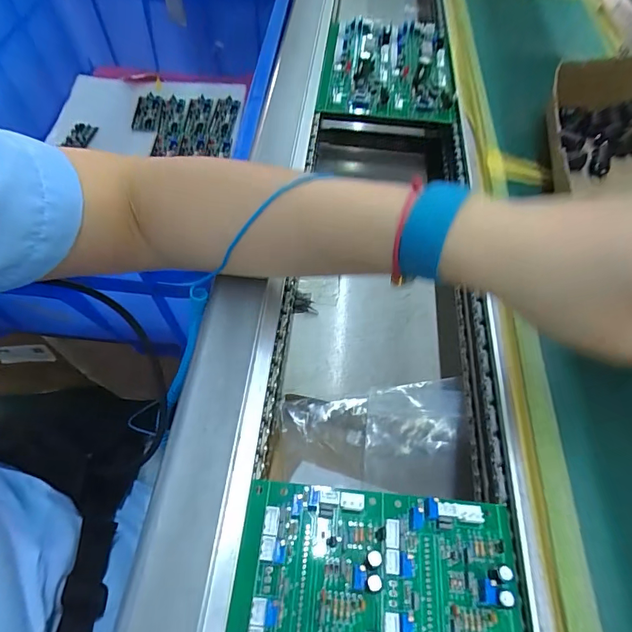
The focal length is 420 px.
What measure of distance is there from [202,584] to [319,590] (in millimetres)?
55

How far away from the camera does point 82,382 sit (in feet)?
3.398

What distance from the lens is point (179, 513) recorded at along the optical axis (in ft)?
0.678

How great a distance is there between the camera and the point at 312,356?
1.248ft

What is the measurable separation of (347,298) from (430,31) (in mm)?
351

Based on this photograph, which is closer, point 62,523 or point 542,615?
point 542,615

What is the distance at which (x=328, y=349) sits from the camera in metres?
0.383

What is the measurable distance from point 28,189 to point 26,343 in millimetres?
793

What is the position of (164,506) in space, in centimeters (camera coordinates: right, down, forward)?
(-7.5, 9.4, 20.9)

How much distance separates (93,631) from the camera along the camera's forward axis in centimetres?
26.5

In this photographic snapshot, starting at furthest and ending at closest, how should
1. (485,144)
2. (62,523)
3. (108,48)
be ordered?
1. (108,48)
2. (485,144)
3. (62,523)

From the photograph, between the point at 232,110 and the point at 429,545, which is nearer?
the point at 429,545

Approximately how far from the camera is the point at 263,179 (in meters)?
0.237

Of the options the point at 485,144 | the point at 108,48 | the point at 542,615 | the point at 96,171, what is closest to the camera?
the point at 542,615

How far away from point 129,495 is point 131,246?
0.239m

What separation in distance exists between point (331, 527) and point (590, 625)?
0.390ft

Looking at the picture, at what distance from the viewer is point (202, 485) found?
0.212m

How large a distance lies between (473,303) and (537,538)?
14.7 centimetres

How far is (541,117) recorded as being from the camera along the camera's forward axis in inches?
16.30

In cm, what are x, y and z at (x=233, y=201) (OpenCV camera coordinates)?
(-4.9, -6.8, 25.0)

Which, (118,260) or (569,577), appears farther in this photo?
(118,260)

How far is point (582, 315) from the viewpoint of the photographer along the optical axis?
17.7 centimetres

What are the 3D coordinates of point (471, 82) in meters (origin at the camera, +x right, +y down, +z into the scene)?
(0.146, -0.219, 0.398)
